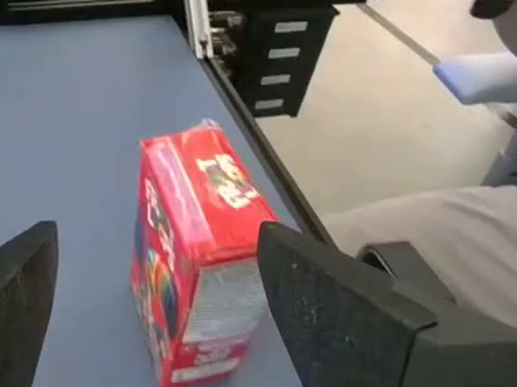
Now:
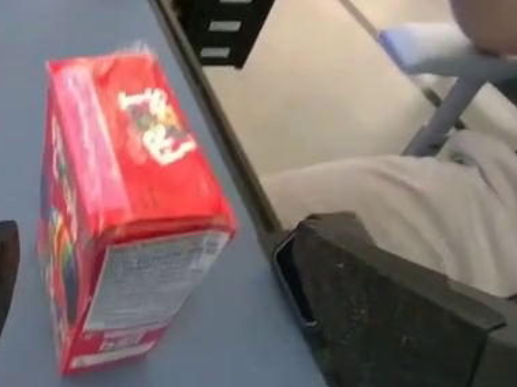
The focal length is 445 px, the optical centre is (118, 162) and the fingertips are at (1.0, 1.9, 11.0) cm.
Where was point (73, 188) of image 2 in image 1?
[169, 230]
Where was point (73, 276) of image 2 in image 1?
[172, 301]
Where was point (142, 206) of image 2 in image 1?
[223, 239]
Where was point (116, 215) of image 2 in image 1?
[205, 246]
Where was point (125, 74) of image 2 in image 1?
[198, 145]
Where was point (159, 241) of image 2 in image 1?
[238, 263]
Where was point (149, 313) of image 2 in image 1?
[235, 326]
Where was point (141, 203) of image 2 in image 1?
[222, 236]
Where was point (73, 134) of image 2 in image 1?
[167, 191]
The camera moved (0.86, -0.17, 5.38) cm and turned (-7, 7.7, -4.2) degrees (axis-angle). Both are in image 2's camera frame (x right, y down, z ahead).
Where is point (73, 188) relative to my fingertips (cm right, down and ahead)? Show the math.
In image 1: (169, 230)
Lens distortion: small
Without the rotation = (169, 230) rotated by (7, -7.7, 4.2) degrees = (106, 176)
Disparity in x = 106 - 73 = 33 px
Pixels from centre = 106 - 118 = -12 px
Depth = (focal length · move right - pixels from centre · move ahead) / disparity = (445 · 0.86 - (-12) · 5.38) / 33 = (382.7 - (-64.56)) / 33 = 447.26 / 33 = 13.6 cm
Right of the camera = (x - centre x) · depth / focal length = (73 - 118) · 13.6 / 445 = -1.4 cm
Down from the camera = (y - centre y) · depth / focal length = (188 - 162) · 13.6 / 445 = 0.8 cm
Offset = (right, down, depth) - fingertips = (-1.4, 0.8, 13.6) - (1.0, 1.9, 11.0) = (-2.4, -1.1, 2.6) cm
If I closed now, would that point be between the fingertips? no
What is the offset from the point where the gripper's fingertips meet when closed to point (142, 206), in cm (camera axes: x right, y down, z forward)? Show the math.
In image 1: (223, 239)
Lens distortion: small
Without the rotation = (223, 239) rotated by (7, -7.7, 4.2) degrees = (157, 188)
Disparity in y = 188 - 206 = -18 px
Pixels from centre = 188 - 162 = 26 px
Depth = (focal length · move down - pixels from centre · move ahead) / disparity = (445 · (-0.17) - 26 · 5.38) / (-18) = (-75.65 - 139.88) / (-18) = -215.53 / (-18) = 12.0 cm
Right of the camera = (x - centre x) · depth / focal length = (142 - 118) · 12.0 / 445 = 0.6 cm
Down from the camera = (y - centre y) · depth / focal length = (206 - 162) · 12.0 / 445 = 1.2 cm
Offset = (right, down, depth) - fingertips = (0.6, 1.2, 12.0) - (1.0, 1.9, 11.0) = (-0.4, -0.7, 1.0) cm
If I closed now, would that point be between the fingertips? maybe
